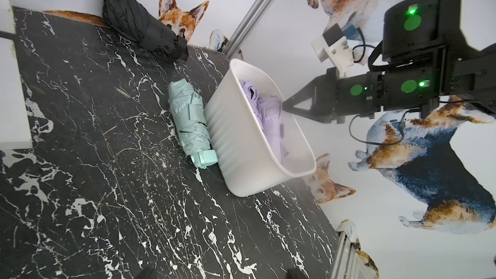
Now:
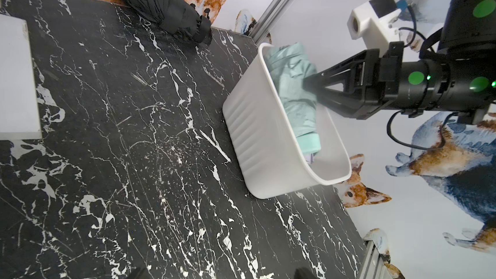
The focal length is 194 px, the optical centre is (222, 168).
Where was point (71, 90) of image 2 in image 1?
[58, 103]
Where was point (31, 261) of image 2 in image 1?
[27, 261]
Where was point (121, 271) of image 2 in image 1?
[114, 267]
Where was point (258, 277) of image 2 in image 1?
[242, 268]
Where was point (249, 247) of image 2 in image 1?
[232, 241]
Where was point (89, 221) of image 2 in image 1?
[82, 222]
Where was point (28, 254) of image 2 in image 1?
[24, 255]
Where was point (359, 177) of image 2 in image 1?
[327, 174]
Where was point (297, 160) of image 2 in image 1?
[268, 157]
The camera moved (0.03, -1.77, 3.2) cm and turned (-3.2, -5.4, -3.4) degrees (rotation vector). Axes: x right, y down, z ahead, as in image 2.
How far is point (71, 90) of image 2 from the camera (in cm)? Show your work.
Match in image 1: (58, 103)
Lens distortion: small
Corrected for the turn = (58, 103) rotated by (3.2, 5.4, 3.4) degrees = (88, 87)
Shift in x = 88 - 71 = 17 px
Pixels from centre = 88 - 222 = -134 px
Depth = (focal length × move right - pixels from centre × move ahead) / shift = (194 × 0.03 - (-134) × 3.2) / 17 = (5.82 - (-428.8)) / 17 = 434.62 / 17 = 25.6 cm
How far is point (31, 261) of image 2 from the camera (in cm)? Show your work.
Match in image 1: (27, 261)
Lens distortion: small, but non-square pixels can throw off triangulation
Depth by eye ≈ 18.0 cm
